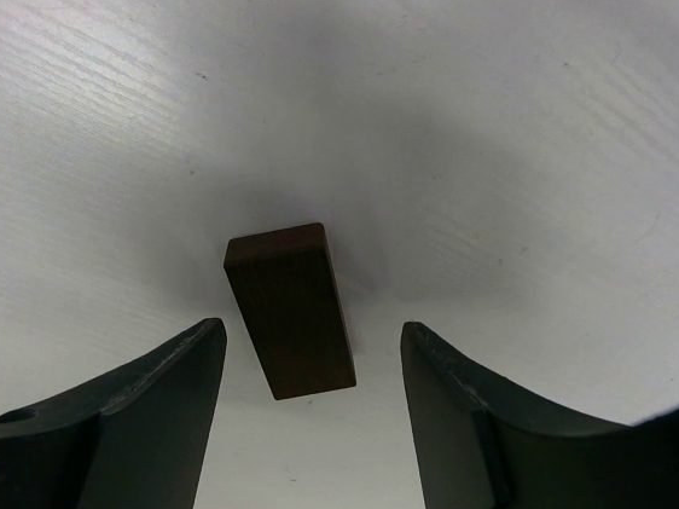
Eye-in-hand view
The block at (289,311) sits 1.1 centimeters from the gripper's fingertips.
